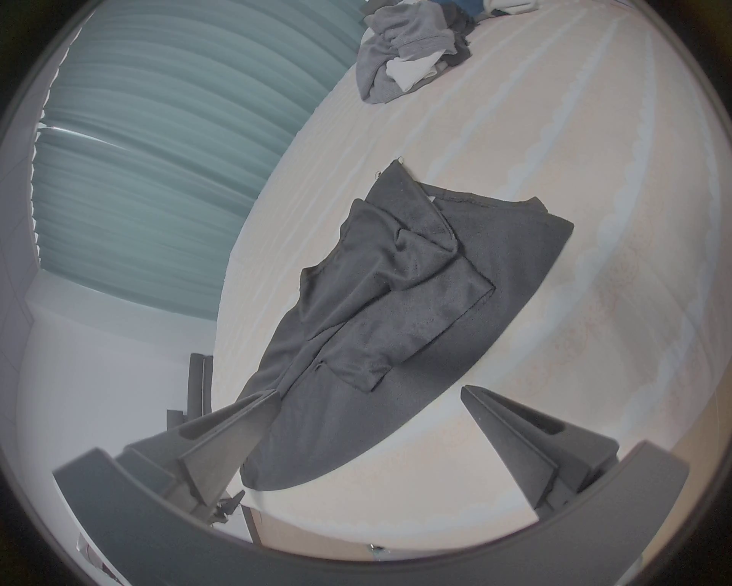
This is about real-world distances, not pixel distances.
What is the distance between the spot at (341, 417) and the spot at (517, 176), measured point to point? ~0.246 m
dist the spot at (513, 218) to the spot at (281, 313)? Approximately 0.327 m.
How far off is the spot at (518, 189) from whoever took this picture? 0.110 m or so.
If I'm looking through this camera, how far away is the spot at (281, 313)? Close to 0.316 m.
The spot at (341, 417) is how far from the camera? Somewhere near 0.160 m.
What's the distance to the spot at (513, 218) from the camera position? 0.102 m or so.
Estimate the distance from the camera to the spot at (517, 176). Its depth is about 0.111 m.
